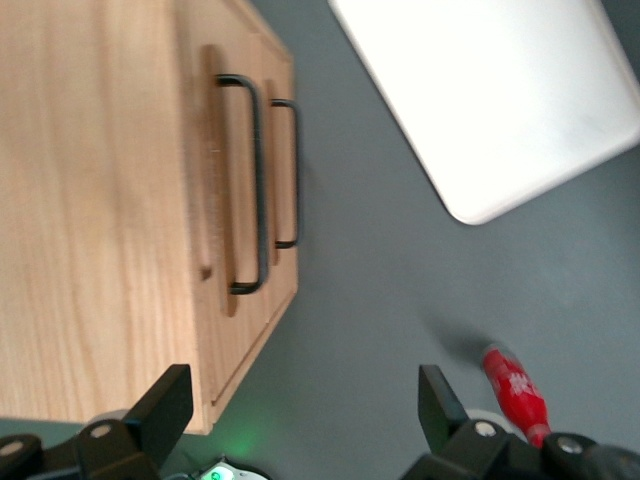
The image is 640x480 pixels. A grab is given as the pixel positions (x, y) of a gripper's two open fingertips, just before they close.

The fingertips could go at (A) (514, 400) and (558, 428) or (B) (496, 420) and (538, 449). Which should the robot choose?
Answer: A

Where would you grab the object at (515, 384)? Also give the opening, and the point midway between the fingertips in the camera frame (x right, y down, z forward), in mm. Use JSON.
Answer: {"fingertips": [[498, 430], [564, 410]], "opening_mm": 80, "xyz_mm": [251, 219, 464]}

